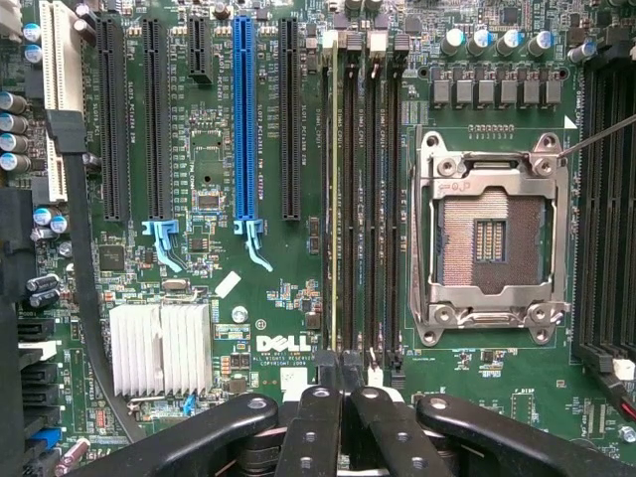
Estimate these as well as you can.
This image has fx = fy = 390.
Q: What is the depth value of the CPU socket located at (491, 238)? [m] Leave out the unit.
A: 0.188
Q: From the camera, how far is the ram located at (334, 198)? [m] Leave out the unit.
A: 0.178
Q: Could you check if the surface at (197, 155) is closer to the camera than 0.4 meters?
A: yes
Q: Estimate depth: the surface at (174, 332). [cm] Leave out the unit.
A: 18.3
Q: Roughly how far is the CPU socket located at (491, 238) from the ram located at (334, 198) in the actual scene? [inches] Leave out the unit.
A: 3.1
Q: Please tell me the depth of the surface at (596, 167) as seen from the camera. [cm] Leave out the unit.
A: 18.4
